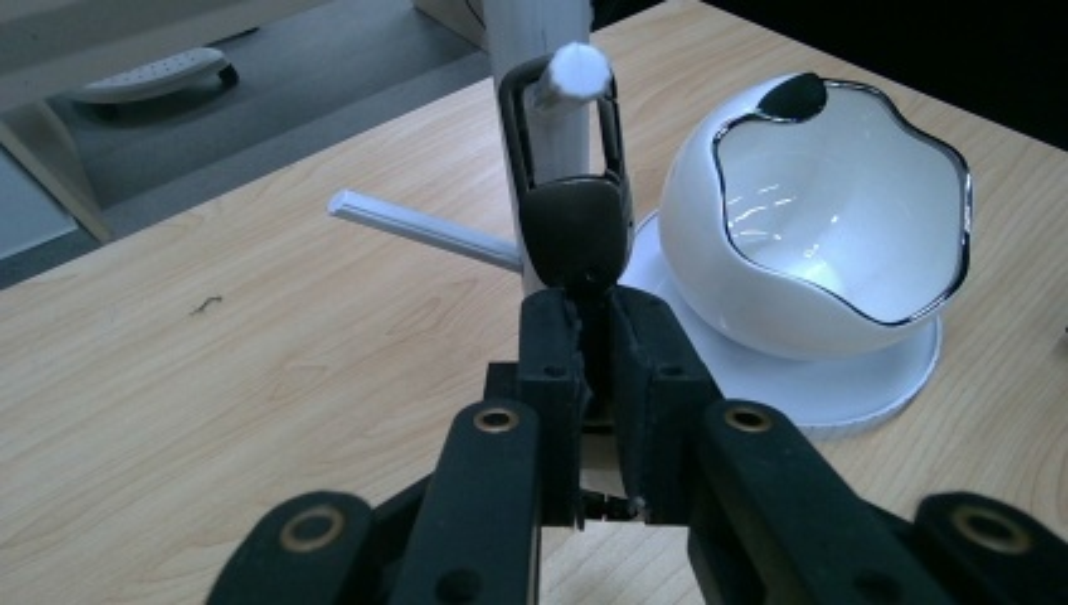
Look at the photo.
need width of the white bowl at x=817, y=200 Approx. 12.3 centimetres.
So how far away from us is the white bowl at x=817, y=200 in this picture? Approx. 29.2 centimetres.
